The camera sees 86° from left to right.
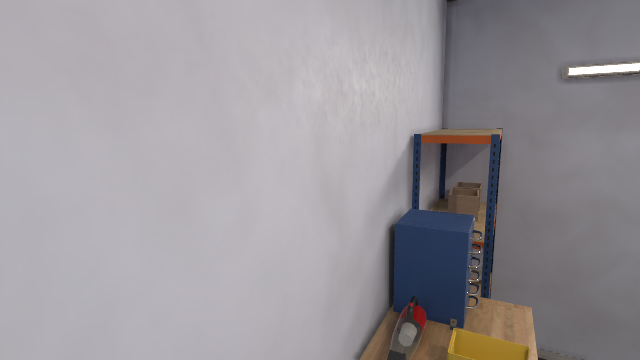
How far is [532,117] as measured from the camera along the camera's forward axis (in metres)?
2.354

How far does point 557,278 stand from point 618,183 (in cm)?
75.2

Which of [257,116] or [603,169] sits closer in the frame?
[257,116]

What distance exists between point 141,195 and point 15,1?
246 mm

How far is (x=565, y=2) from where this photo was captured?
217.2 centimetres

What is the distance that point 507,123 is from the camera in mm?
2430

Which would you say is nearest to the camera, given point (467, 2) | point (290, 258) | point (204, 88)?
point (204, 88)

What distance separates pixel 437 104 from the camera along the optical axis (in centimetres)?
241.5

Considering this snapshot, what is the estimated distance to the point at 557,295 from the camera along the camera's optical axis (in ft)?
8.063

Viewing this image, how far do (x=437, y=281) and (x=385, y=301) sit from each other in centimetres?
26.4

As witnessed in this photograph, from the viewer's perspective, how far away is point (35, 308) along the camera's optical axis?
1.228ft

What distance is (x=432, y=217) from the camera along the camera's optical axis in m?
1.586

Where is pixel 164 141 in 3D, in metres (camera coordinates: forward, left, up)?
(0.502, 0.227, 0.056)

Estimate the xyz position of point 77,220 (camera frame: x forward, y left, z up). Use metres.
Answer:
(0.406, 0.286, -0.048)

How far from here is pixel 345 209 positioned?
43.48 inches

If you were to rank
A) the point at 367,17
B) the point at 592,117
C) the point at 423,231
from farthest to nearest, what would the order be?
the point at 592,117 > the point at 423,231 > the point at 367,17

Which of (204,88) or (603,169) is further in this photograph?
(603,169)

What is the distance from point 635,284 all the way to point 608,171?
0.761 m

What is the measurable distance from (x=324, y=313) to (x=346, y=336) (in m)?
0.233

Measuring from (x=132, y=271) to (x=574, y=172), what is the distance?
2676 millimetres

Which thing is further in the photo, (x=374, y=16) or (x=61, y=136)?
(x=374, y=16)

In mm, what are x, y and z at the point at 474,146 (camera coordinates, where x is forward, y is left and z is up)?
(2555, -1146, 249)

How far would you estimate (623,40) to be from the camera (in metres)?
2.073
